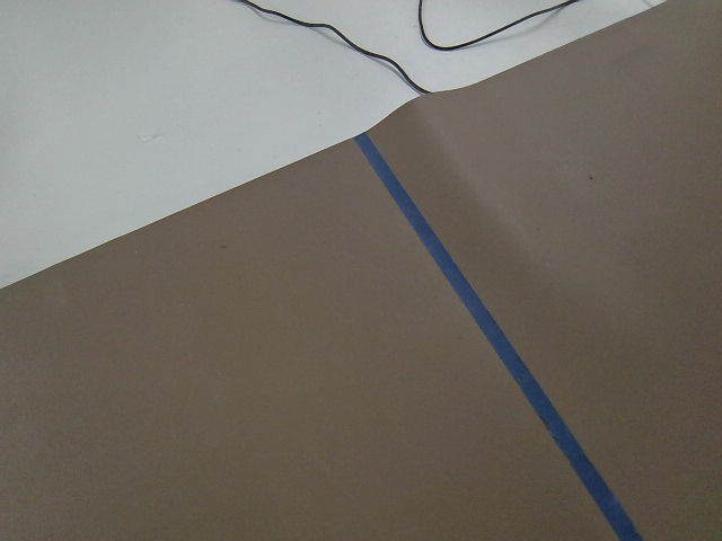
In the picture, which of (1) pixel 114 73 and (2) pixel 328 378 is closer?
(2) pixel 328 378

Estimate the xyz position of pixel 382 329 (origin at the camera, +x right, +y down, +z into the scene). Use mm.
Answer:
(13, 34, 317)

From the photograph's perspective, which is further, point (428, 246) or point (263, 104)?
point (263, 104)

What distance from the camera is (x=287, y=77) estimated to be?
0.58 m

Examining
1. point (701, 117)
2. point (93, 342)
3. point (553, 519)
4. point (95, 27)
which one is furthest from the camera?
point (95, 27)

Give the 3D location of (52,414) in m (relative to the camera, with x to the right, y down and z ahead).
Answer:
(-0.183, 0.083, 0.309)

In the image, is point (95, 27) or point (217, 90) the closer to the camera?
point (217, 90)

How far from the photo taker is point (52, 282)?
352 millimetres

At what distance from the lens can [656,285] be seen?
315 millimetres

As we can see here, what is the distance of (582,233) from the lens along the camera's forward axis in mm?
337

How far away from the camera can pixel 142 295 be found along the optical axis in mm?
342

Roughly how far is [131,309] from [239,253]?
0.254 feet

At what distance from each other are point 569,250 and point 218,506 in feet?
0.84

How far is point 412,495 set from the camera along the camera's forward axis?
27.3cm

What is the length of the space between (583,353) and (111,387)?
279mm

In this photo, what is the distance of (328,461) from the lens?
28.4cm

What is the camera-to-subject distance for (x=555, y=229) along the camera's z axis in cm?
34.0

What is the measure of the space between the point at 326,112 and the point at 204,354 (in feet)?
1.05

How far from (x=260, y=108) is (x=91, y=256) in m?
0.27

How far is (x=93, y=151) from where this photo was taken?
0.55 metres

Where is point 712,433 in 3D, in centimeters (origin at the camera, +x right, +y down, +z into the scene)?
(18.4, 8.4, 27.4)

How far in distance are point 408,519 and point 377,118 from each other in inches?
15.40

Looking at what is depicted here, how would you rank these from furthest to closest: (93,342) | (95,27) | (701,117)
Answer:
(95,27) > (701,117) > (93,342)
